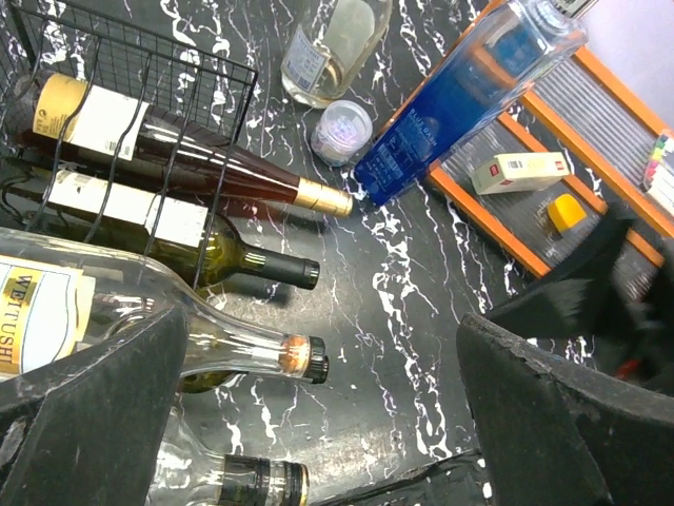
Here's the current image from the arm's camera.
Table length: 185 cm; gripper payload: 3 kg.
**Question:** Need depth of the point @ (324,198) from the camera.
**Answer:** The camera's distance to the point @ (324,198) comes out to 47.6 centimetres.

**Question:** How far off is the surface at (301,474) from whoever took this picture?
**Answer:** The camera sees the surface at (301,474) at a depth of 28.4 centimetres.

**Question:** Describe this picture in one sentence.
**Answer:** Several glass bottles, some in a wire rack, lie on a black surface with white marbling, near a small jar and an orange-edged tray holding a few small items.

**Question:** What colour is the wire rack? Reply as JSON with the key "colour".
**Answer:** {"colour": "black"}

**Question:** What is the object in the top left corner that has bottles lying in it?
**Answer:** A wire rack

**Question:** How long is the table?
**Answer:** The table is 185 cm long.

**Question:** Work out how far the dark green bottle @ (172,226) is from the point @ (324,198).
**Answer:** The dark green bottle @ (172,226) and the point @ (324,198) are 16.3 centimetres apart.

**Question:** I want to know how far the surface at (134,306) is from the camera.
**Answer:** The surface at (134,306) appears at a camera distance of 26.8 centimetres.

